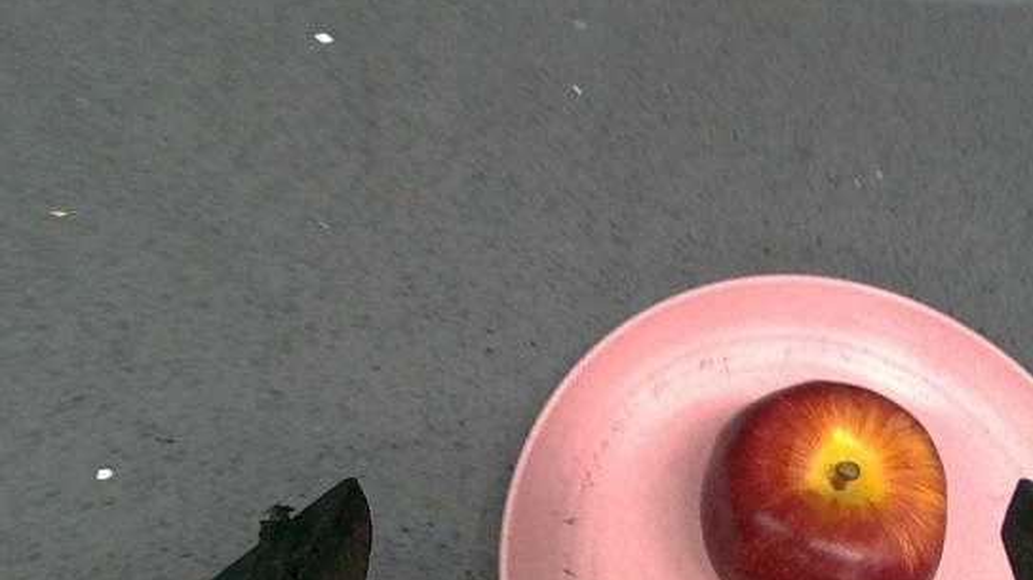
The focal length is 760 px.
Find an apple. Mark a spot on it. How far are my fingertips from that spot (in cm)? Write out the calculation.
Where the fingertips would meet: pixel (684, 506), depth ≈ 10.2 cm
Apple: pixel (826, 480), depth ≈ 22.1 cm
Ahead = object depth - fingertip depth = 22.1 - 10.2 = 11.9 cm
Right of the fingertips ≈ 5.3 cm
Down from the fingertips ≈ 1.4 cm
Straight-line distance = √(ahead² + right² + down²) = √(11.9² + 5.3² + 1.4²) = 13.1 cm
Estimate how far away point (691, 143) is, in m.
0.38
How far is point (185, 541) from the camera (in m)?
0.28
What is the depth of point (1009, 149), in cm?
39.8
